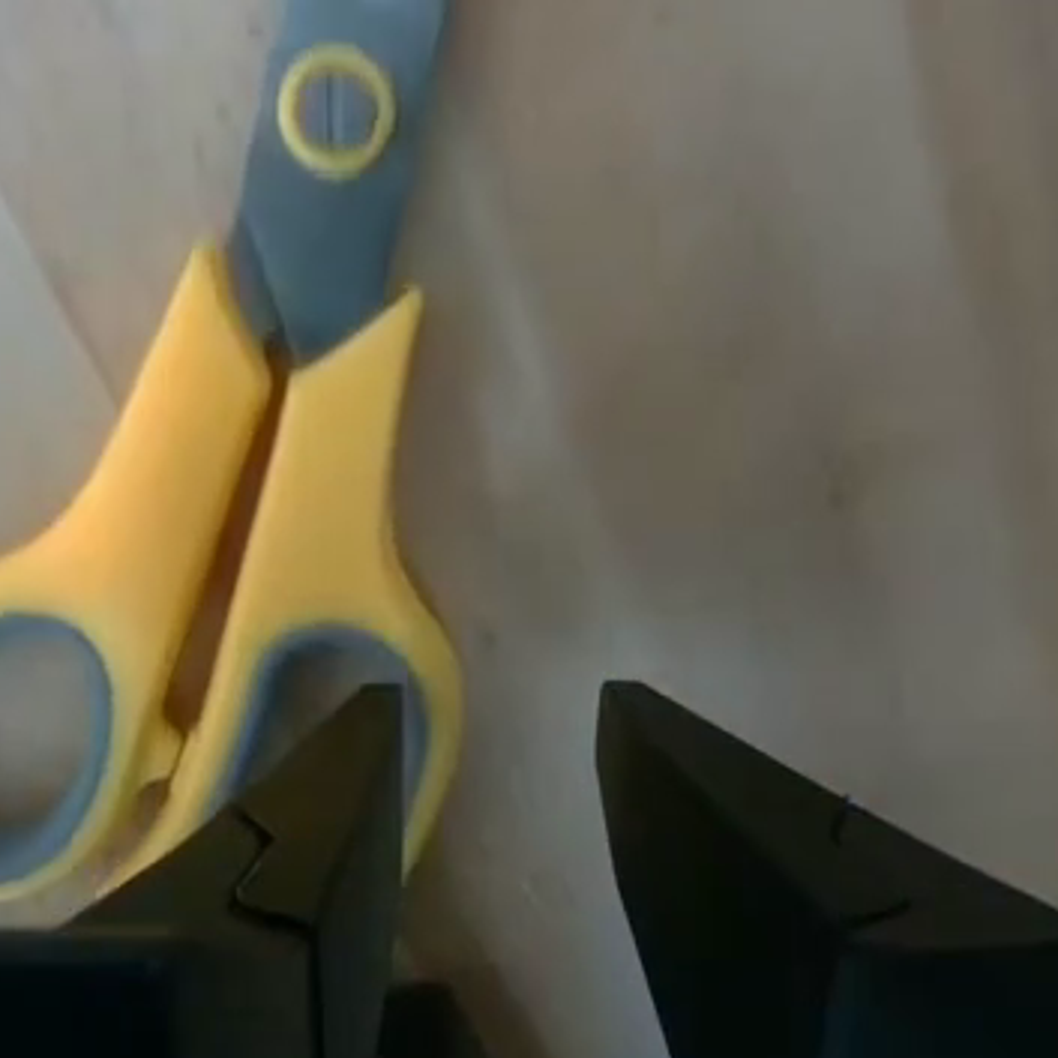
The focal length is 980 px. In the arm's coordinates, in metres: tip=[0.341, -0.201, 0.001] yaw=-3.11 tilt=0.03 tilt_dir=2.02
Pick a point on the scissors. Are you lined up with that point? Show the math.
Scissors: at (283, 298)
Spot straight below the gripper: (496, 667)
Error right in the picture: about -0.024 m
Error up in the picture: about 0.046 m
Picture right, in the arm's axes = (cos(yaw), sin(yaw)) = (cos(-3.11), sin(-3.11)) = (-1.000, -0.032)
Picture up, in the arm's axes = (-sin(yaw), cos(yaw)) = (0.032, -1.000)
Move = error right * picture right + error up * picture up = -0.024 * (-1.000, -0.032) + 0.046 * (0.032, -1.000) = (0.025, -0.045) m
New position = tip + move = (0.341, -0.201) + (0.025, -0.045) = (0.366, -0.246) m
Length of the move = sqrt(0.025^2 + (-0.045)^2) = 0.051 m
Lined up (within 0.02 m)? 0.051 >= 0.02, so no
